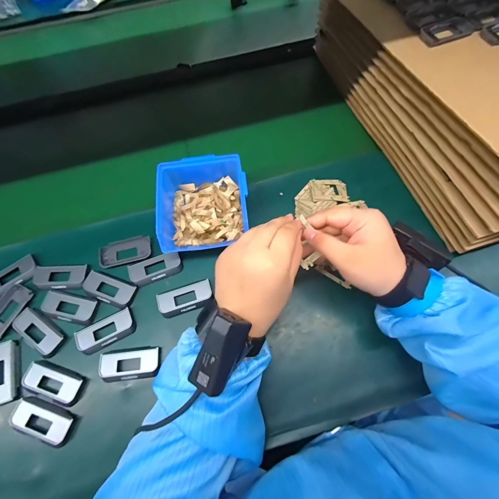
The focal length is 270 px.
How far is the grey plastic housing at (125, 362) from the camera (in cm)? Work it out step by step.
Edges: (98, 368), (159, 361)
Real size ≈ 7.9 cm
Size in the image = √((159 - 98)² + (368 - 361)²) = 61 px
Distance = focal length · real size / size in the image = 270 · 7.9 / 61 = 35.0 cm
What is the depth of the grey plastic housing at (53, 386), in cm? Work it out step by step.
Edges: (25, 372), (80, 395)
Real size ≈ 7.5 cm
Size in the image = √((80 - 25)² + (395 - 372)²) = 60 px
Distance = focal length · real size / size in the image = 270 · 7.5 / 60 = 33.8 cm
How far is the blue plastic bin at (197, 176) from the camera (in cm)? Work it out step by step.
Edges: (202, 156), (202, 249)
Real size ≈ 13.8 cm
Size in the image = 249 - 156 = 93 px
Distance = focal length · real size / size in the image = 270 · 13.8 / 93 = 40.1 cm
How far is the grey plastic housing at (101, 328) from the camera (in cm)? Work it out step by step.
Edges: (76, 346), (133, 318)
Real size ≈ 8.5 cm
Size in the image = √((133 - 76)² + (346 - 318)²) = 64 px
Distance = focal length · real size / size in the image = 270 · 8.5 / 64 = 35.9 cm
